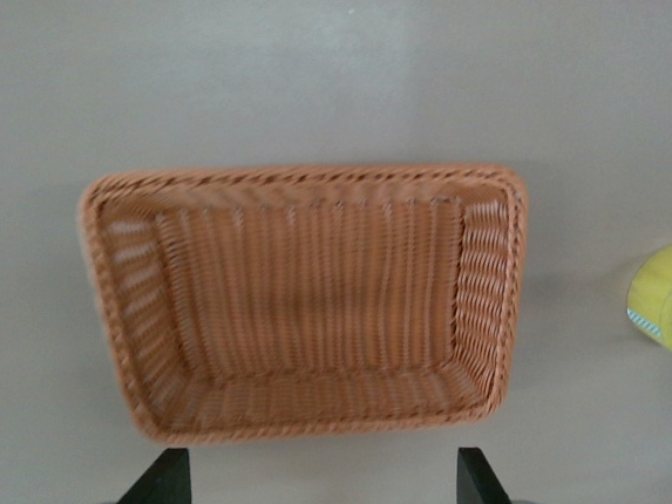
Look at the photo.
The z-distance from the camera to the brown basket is 0.43 m.
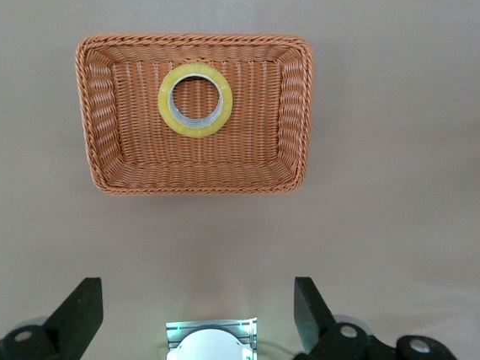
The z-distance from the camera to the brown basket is 0.57 m.
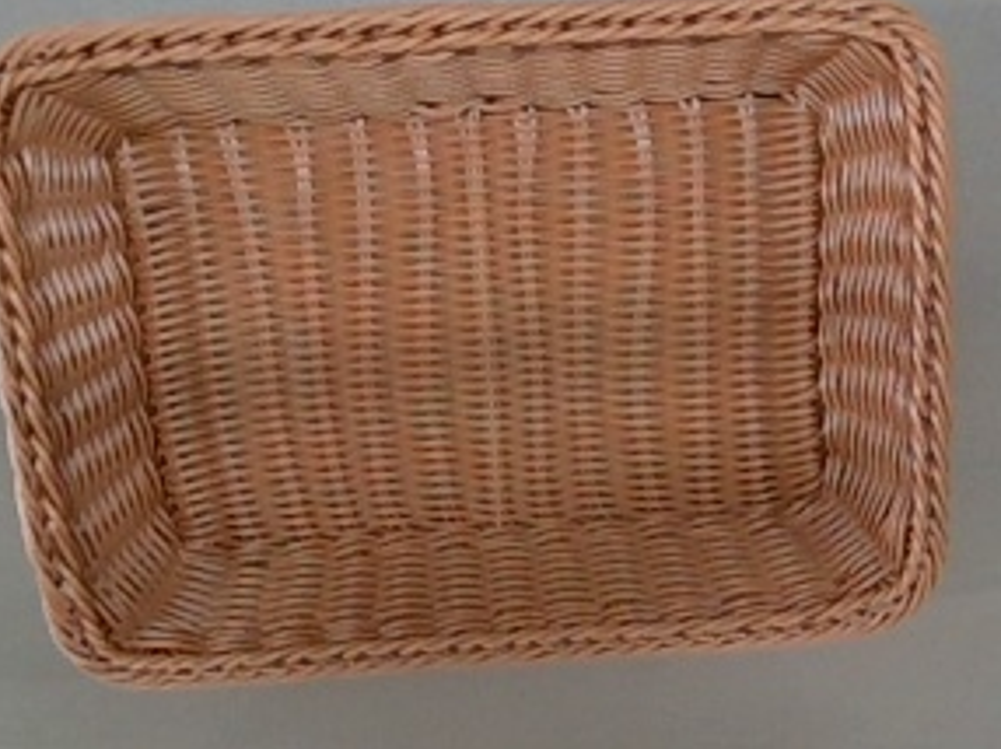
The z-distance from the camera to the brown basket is 0.55 m.
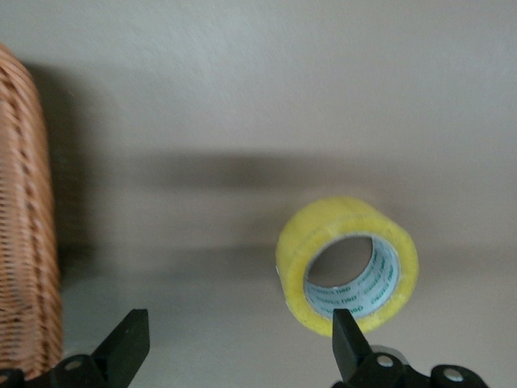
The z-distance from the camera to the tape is 0.27 m.
